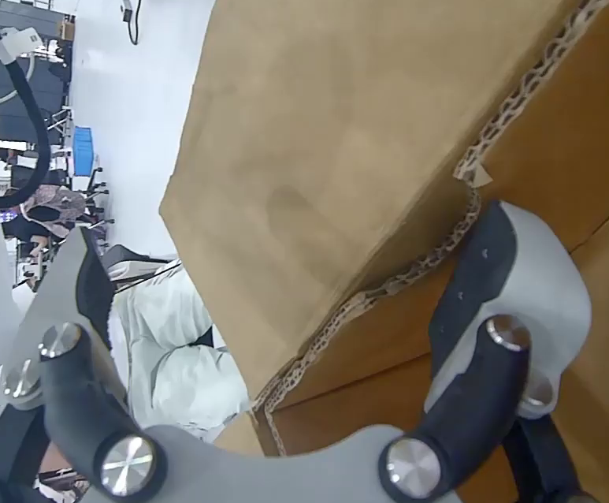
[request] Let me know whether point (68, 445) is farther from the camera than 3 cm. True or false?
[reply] true
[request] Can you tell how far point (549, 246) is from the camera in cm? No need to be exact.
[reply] 8 cm
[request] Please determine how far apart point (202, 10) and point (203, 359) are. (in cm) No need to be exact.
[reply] 190 cm
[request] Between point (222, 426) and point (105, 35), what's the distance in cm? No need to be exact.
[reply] 402 cm
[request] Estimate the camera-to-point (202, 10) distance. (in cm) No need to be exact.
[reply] 188 cm
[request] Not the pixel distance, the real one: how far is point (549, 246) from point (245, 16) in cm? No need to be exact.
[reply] 12 cm
